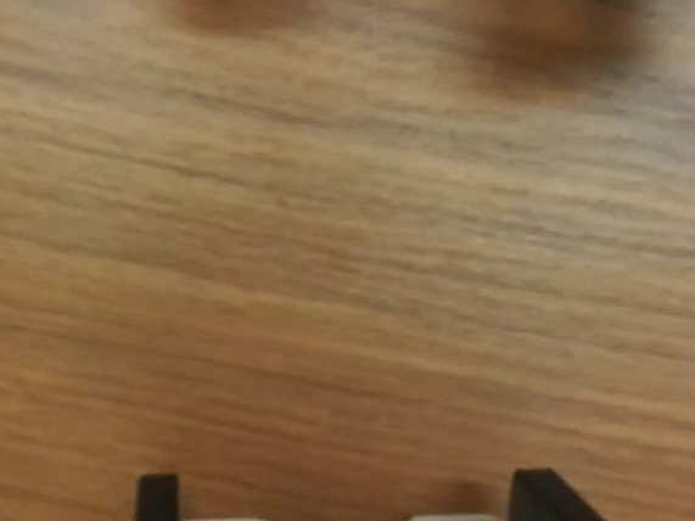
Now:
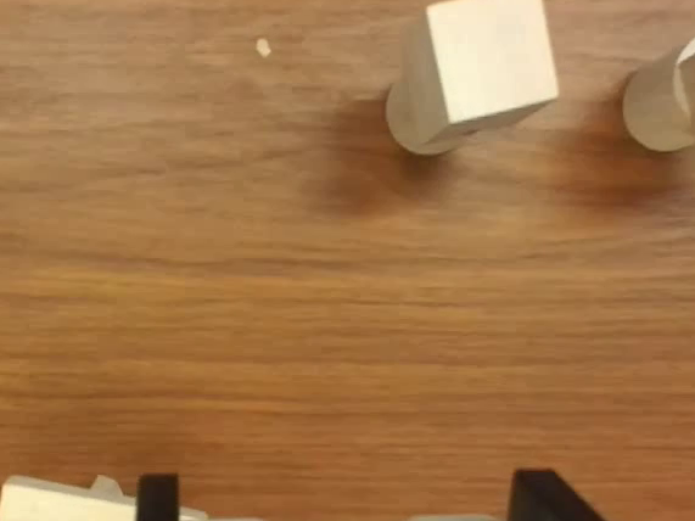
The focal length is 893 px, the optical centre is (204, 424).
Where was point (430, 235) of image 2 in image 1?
[196, 44]
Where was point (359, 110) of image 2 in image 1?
out of view
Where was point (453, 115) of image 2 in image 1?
out of view
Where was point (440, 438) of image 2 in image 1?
[160, 382]
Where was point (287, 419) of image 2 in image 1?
out of view
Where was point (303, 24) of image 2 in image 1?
out of view
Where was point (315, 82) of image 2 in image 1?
out of view
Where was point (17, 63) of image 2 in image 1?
out of view
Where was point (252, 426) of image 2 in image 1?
out of view
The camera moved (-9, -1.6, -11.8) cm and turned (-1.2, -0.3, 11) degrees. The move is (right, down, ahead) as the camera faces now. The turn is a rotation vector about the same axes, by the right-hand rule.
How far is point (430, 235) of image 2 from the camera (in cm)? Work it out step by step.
Match in image 1: (196, 44)
Lens distortion: small
With the camera's turn undone = (196, 44) rotated by (1.2, 0.3, -11) degrees = (126, 30)
Parallax in x = 126 - 430 = -304 px
Pixels from centre = 126 - 204 = -78 px
Depth = (focal length * move right - pixels from centre * move ahead) / parallax = (893 * (-9) - (-78) * (-11.8)) / (-304) = (-8037 - 920.4) / (-304) = -8957.4 / (-304) = 29.5 cm
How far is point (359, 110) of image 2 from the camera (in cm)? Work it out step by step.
Match in image 1: out of view, so can't triangulate
Depth ~ 29.1 cm
